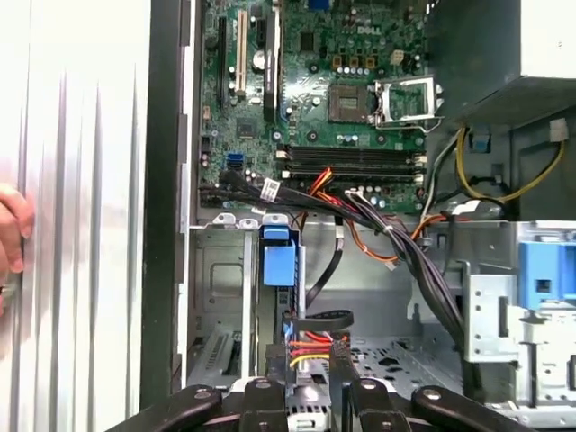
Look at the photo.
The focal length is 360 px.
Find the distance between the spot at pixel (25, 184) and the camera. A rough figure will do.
0.38 m.
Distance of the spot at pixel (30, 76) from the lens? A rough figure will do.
0.38 m.
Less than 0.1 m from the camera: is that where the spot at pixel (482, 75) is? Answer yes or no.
No.
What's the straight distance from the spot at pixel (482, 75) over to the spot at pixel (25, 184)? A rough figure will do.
0.46 m.
